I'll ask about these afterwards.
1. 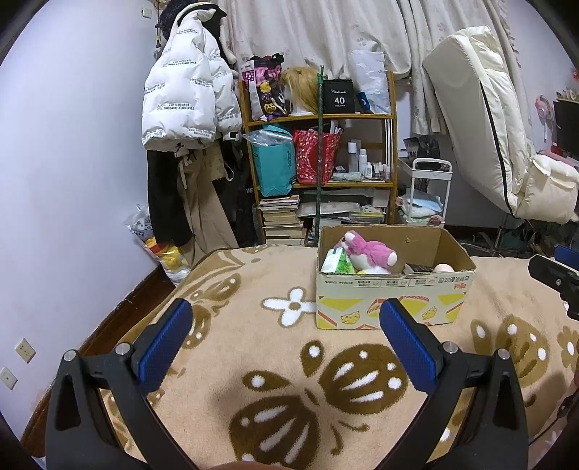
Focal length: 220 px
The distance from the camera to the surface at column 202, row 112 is 666 mm.
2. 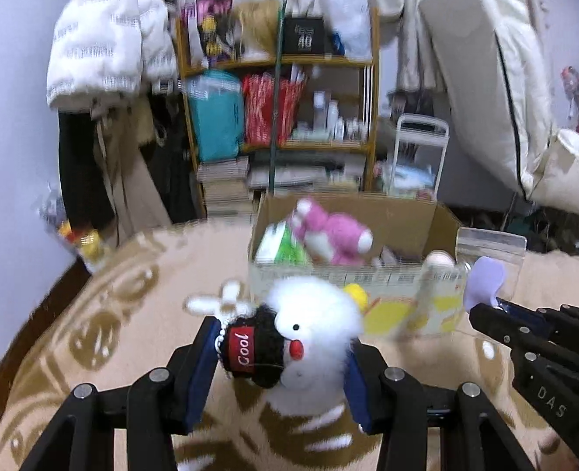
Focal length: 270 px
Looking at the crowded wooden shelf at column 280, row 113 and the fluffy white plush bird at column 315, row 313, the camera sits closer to the fluffy white plush bird.
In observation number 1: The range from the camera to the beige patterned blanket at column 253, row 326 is 342 mm.
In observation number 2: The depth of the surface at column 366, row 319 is 255 mm.
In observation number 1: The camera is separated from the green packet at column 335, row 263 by 285 mm.
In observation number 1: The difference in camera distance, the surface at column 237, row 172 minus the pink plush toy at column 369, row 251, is 844 mm.
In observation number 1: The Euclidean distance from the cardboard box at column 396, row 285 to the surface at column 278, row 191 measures 849 mm.
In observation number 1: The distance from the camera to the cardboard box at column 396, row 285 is 261 mm.
